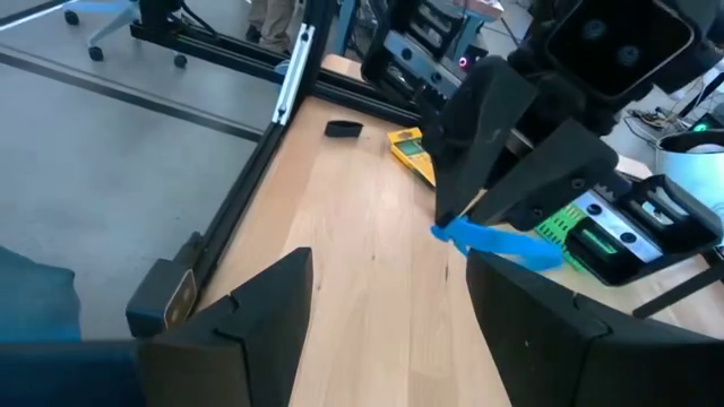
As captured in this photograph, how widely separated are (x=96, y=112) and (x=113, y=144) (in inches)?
9.00

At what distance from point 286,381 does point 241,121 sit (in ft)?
6.127

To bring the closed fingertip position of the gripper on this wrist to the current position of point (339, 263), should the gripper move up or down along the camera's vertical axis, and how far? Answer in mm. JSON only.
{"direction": "down", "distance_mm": 47}

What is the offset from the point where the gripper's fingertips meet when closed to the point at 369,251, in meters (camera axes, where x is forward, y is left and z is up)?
(0.300, 0.001, -0.037)

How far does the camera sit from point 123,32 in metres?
2.079

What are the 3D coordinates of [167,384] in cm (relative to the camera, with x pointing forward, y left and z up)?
(3.8, 2.0, -1.9)

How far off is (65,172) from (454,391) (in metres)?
1.531

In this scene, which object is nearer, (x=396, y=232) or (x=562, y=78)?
(x=562, y=78)

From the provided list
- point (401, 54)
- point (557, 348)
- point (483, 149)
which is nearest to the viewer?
point (557, 348)

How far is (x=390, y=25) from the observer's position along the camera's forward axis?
0.191 metres

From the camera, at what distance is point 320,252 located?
39.0 cm

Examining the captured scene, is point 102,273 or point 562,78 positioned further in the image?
point 102,273

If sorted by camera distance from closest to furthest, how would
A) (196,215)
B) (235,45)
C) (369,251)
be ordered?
(369,251) < (235,45) < (196,215)

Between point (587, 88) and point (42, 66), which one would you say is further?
point (42, 66)

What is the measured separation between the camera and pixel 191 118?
1718 millimetres

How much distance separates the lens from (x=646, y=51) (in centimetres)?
15.2

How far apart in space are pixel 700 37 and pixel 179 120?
1.842 meters

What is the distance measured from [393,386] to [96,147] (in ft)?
5.190

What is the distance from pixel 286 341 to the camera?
0.079 metres

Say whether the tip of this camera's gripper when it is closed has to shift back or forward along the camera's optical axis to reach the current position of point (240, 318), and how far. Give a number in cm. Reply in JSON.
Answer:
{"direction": "back", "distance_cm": 4.5}

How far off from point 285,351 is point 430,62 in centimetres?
15.9

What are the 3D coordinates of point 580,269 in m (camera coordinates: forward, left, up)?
(0.490, -0.295, -0.091)

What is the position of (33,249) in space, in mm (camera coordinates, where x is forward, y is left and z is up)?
(1084, 973, -142)

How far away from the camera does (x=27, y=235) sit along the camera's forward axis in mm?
1107

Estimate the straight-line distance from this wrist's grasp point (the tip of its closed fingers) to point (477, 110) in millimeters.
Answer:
96

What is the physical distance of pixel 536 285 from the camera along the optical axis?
0.080 m

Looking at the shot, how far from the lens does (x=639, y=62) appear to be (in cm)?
15.5
